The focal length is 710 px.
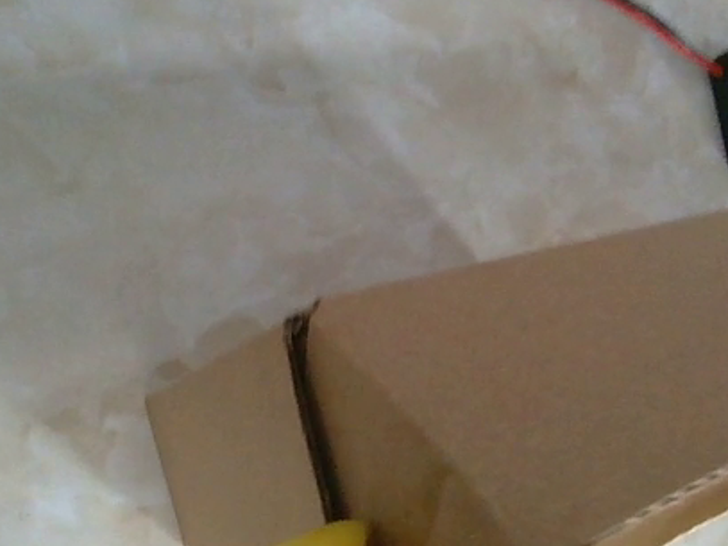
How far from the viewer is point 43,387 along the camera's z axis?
0.722 ft

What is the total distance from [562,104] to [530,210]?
0.201 feet

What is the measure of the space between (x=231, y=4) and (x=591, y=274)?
0.676 feet

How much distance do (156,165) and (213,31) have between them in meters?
0.060

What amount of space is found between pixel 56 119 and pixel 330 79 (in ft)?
0.343

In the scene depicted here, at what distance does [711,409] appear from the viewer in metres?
0.090

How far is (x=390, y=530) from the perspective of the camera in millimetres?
91

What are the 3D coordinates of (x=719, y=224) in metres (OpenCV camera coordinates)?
(0.077, -0.010, 0.150)

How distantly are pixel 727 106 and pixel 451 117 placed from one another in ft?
0.577

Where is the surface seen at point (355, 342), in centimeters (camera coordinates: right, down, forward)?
(-0.1, 1.0, 9.9)

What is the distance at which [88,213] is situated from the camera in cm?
23.8

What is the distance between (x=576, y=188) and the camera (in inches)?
12.96

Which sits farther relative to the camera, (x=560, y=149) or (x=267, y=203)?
(x=560, y=149)

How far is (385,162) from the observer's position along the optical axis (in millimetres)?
290

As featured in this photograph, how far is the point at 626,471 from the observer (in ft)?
0.256

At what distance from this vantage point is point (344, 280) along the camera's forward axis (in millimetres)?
270

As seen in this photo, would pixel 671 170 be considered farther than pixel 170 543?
Yes

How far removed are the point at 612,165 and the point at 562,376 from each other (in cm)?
27.3

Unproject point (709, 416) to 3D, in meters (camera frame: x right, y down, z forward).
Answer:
(0.044, 0.018, 0.088)

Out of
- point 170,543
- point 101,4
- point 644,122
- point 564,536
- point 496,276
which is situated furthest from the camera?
point 644,122

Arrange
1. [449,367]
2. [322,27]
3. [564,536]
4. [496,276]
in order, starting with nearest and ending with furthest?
[564,536]
[449,367]
[496,276]
[322,27]

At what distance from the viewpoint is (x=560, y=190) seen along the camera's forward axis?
0.325m

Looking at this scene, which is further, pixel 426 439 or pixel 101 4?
pixel 101 4
